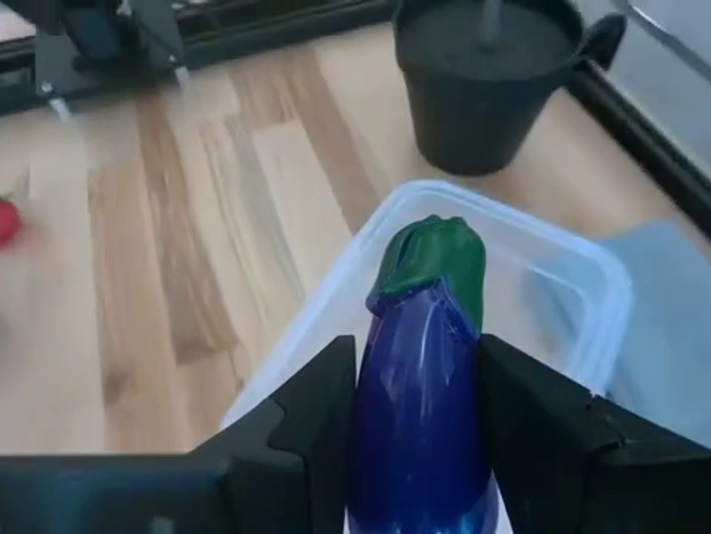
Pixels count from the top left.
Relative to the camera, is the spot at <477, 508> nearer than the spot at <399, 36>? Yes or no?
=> Yes
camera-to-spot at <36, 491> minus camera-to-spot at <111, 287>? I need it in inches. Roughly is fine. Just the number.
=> -11
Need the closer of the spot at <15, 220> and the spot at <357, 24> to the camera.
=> spot at <15, 220>
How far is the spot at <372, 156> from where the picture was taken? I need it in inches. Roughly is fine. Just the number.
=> 15
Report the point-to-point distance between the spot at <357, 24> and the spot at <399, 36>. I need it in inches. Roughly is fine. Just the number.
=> 8
